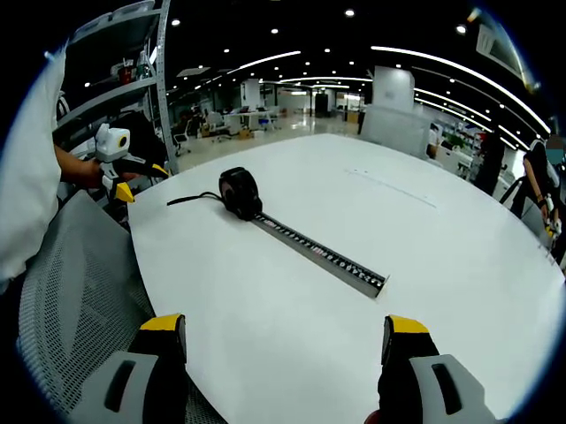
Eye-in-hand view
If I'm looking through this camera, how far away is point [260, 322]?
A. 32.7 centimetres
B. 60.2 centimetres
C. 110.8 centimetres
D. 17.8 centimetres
D.
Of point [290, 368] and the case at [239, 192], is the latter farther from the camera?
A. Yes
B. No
A.
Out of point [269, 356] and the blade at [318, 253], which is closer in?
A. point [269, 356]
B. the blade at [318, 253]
A.
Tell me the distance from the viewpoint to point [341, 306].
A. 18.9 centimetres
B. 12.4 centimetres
A.
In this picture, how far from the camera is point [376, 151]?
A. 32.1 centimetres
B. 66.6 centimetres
B.
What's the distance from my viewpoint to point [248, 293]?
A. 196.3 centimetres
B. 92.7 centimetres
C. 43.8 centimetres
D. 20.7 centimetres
D.
